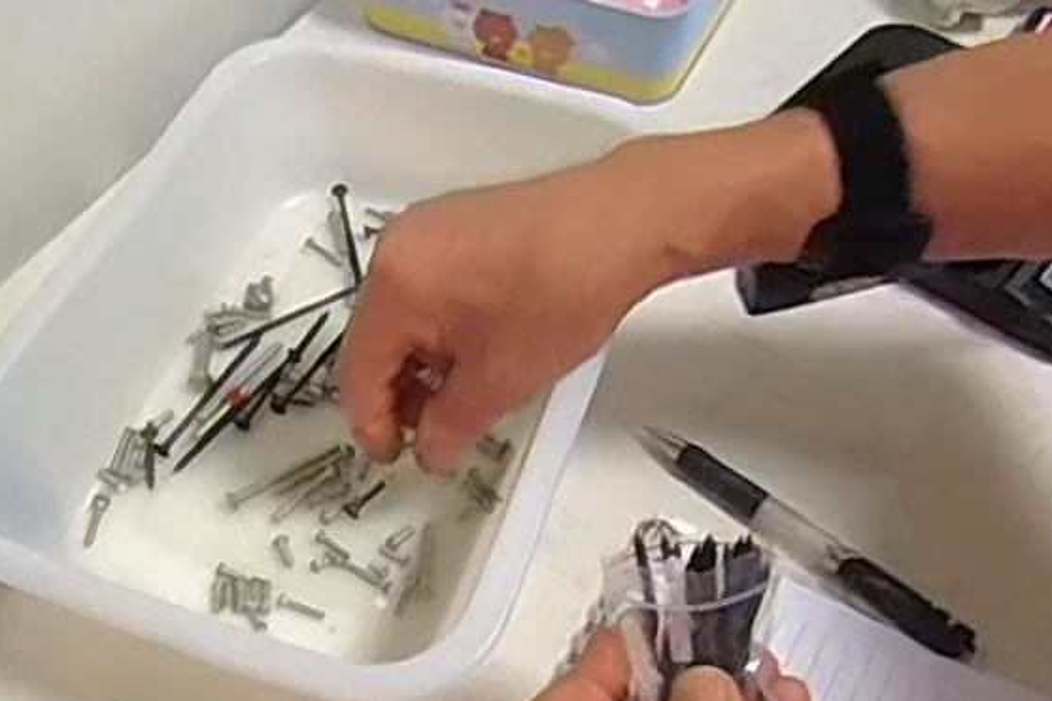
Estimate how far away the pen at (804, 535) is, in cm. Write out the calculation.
Edges: (641, 436), (973, 658)
Actual size parallel to the image plane: about 15.0 cm
Size in the image = sqrt((973 - 641)^2 + (658 - 436)^2) = 399 px
Focal length: about 1120 px
Depth = focal length * actual size / size in the image = 1120 * 15.0 / 399 = 42.1 cm
